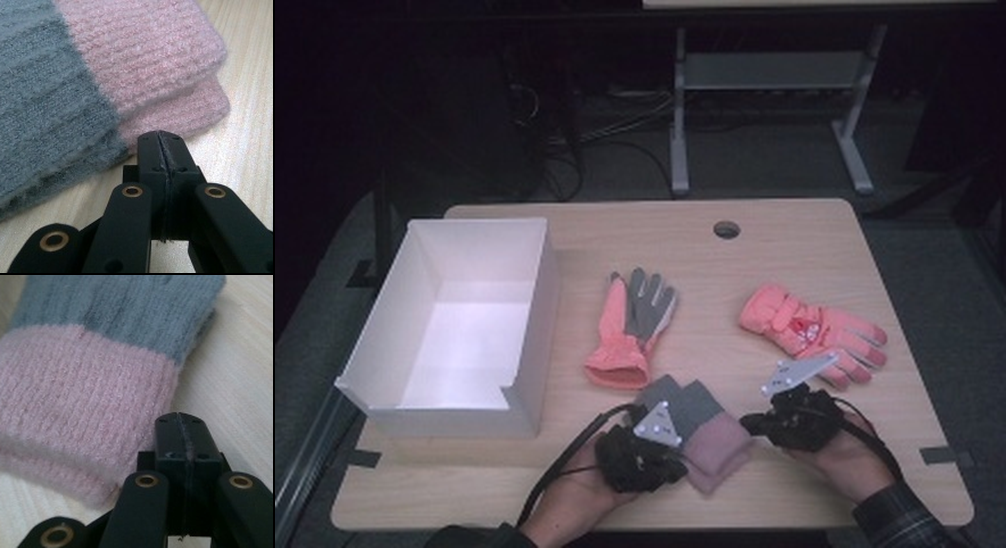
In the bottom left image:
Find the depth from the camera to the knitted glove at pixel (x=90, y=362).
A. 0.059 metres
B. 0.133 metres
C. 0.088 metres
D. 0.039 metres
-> B.
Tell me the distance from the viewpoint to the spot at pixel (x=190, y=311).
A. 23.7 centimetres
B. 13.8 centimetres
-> B.
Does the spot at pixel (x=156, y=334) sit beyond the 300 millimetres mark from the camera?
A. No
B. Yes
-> A.
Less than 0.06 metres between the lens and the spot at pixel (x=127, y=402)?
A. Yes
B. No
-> B.
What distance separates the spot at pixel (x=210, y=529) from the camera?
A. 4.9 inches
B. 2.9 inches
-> B.
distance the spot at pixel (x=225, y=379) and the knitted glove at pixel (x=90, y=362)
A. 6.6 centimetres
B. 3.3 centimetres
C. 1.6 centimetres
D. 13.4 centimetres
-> A.
